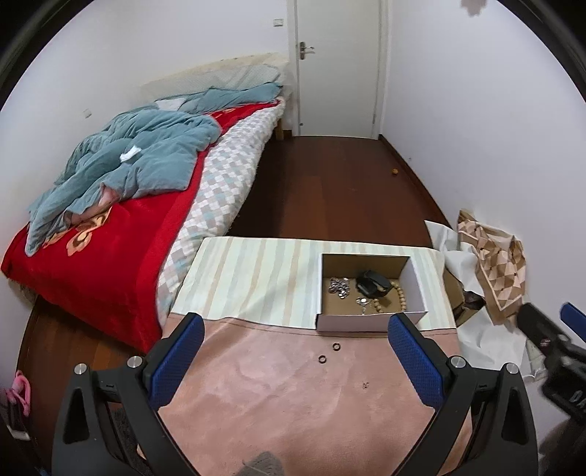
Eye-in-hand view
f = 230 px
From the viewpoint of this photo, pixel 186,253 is 468 mm away.
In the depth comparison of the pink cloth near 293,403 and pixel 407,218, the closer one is the pink cloth near 293,403.
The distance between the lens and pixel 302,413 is 273 mm.
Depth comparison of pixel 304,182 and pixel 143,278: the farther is pixel 304,182.
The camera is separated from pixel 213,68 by 1520 mm.
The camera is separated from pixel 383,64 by 1504 mm.
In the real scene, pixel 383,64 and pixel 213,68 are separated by 1636 mm, point to point.
